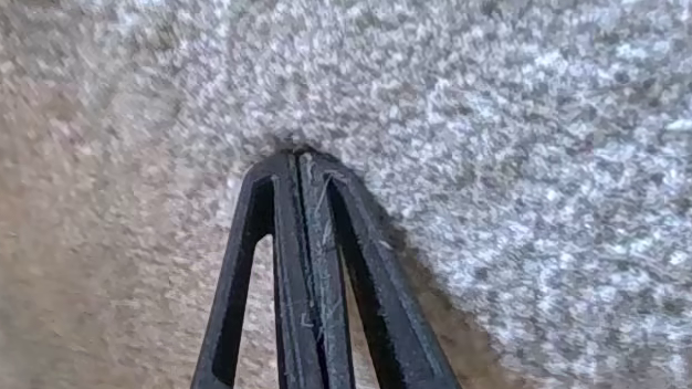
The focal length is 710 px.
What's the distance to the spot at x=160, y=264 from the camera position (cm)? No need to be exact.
18

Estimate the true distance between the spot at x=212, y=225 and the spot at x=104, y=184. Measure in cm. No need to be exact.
3

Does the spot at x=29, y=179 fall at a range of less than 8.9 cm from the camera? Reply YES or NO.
NO

